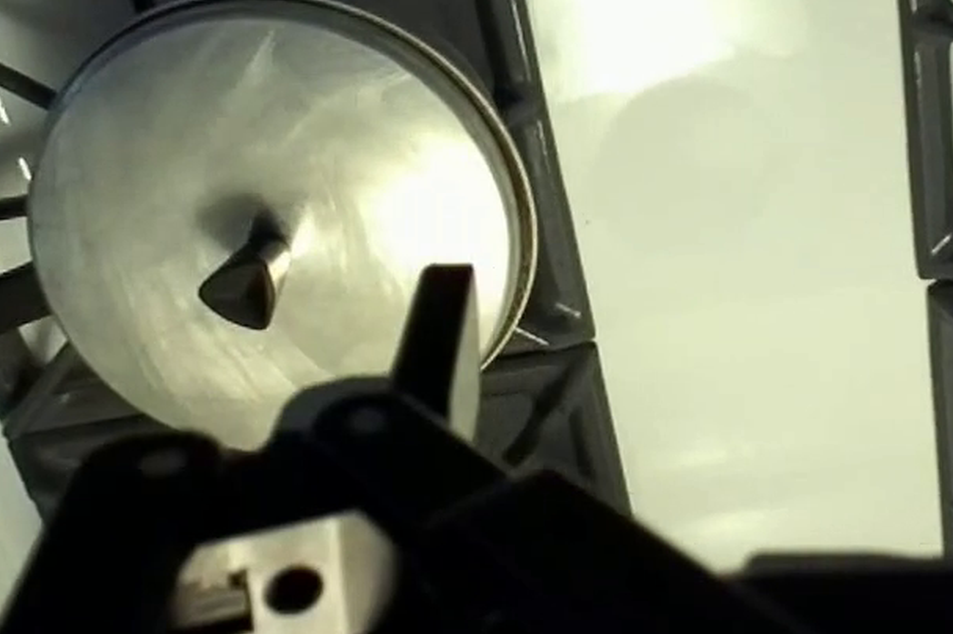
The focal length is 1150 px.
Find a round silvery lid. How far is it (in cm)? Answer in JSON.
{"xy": [278, 160], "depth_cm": 35.5}
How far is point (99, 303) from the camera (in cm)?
37.1
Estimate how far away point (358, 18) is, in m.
0.351
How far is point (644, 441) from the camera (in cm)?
51.8
